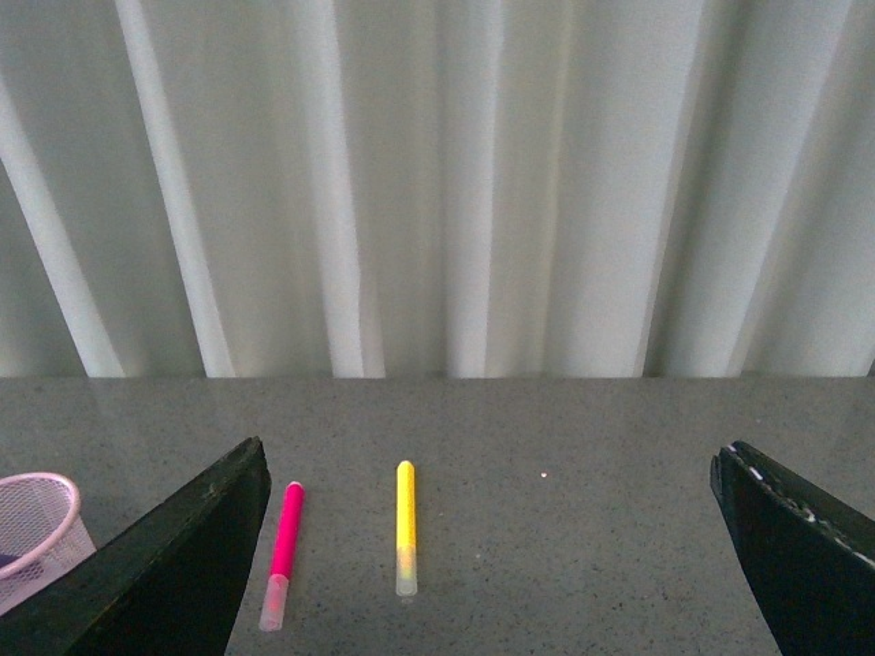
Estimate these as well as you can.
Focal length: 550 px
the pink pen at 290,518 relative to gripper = left 13.0 centimeters, down 28.3 centimeters, forward 23.3 centimeters
